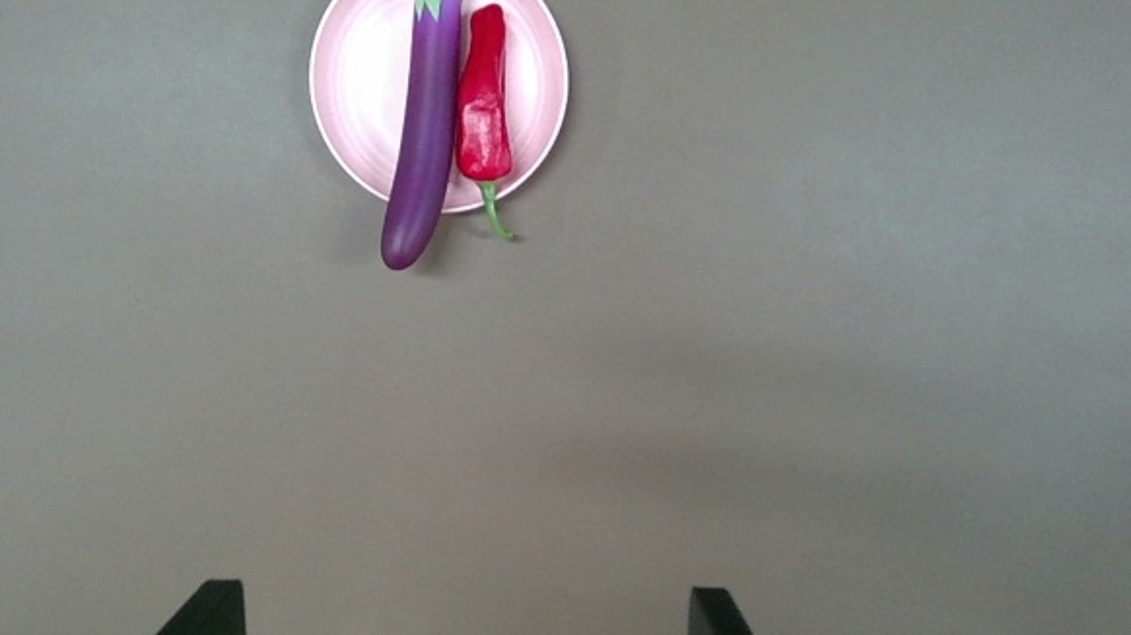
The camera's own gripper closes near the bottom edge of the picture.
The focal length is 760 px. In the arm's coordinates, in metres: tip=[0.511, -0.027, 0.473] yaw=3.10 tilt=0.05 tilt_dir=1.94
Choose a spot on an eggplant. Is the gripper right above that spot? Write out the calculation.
Eggplant: at (428, 129)
Spot straight below the gripper: (492, 345)
Gap right in the picture ≈ -0.042 m
Gap up in the picture ≈ 0.168 m
Picture right, in the arm's axes = (cos(yaw), sin(yaw)) = (cos(3.10), sin(3.10)) = (-0.999, 0.042)
Picture up, in the arm's axes = (-sin(yaw), cos(yaw)) = (-0.042, -0.999)
Move = gap right × picture right + gap up × picture up = -0.042 × (-0.999, 0.042) + 0.168 × (-0.042, -0.999) = (0.035, -0.170) m
Target = tip + move = (0.511, -0.027) + (0.035, -0.170) = (0.546, -0.197) m
Length of the move = √(0.035² + (-0.170)²) = 0.174 m
Lined up (within 0.02 m)? 0.174 ≥ 0.02, so no
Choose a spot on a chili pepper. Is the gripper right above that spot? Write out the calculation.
Chili pepper: at (484, 158)
Spot straight below the gripper: (492, 345)
Gap right in the picture ≈ -0.001 m
Gap up in the picture ≈ 0.148 m
Picture right, in the arm's axes = (cos(yaw), sin(yaw)) = (cos(3.10), sin(3.10)) = (-0.999, 0.042)
Picture up, in the arm's axes = (-sin(yaw), cos(yaw)) = (-0.042, -0.999)
Move = gap right × picture right + gap up × picture up = -0.001 × (-0.999, 0.042) + 0.148 × (-0.042, -0.999) = (-0.005, -0.148) m
Target = tip + move = (0.511, -0.027) + (-0.005, -0.148) = (0.506, -0.175) m
Length of the move = √((-0.005)² + (-0.148)²) = 0.148 m
Lined up (within 0.02 m)? 0.148 ≥ 0.02, so no
